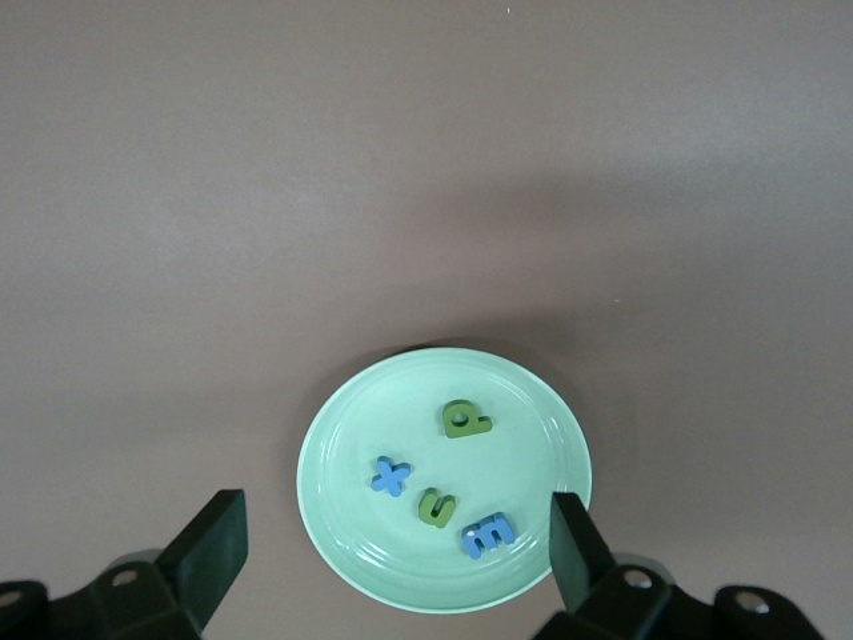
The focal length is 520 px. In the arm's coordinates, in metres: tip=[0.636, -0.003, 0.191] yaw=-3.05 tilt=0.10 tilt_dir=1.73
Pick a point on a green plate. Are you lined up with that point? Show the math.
Green plate: at (413, 566)
Going straight down, the gripper lands at: (413, 366)
Error right in the image ≈ -0.004 m
Error up in the image ≈ -0.157 m
Image right, in the arm's axes = (cos(yaw), sin(yaw)) = (cos(-3.05), sin(-3.05)) = (-0.996, -0.091)
Image up, in the arm's axes = (-sin(yaw), cos(yaw)) = (0.091, -0.996)
Move = error right * image right + error up * image up = -0.004 * (-0.996, -0.091) + (-0.157) * (0.091, -0.996) = (-0.010, 0.157) m
New position = tip + move = (0.636, -0.003) + (-0.010, 0.157) = (0.626, 0.154) m
Length of the move = sqrt((-0.010)^2 + 0.157^2) = 0.157 m
Lined up (within 0.02 m)? 0.157 >= 0.02, so no
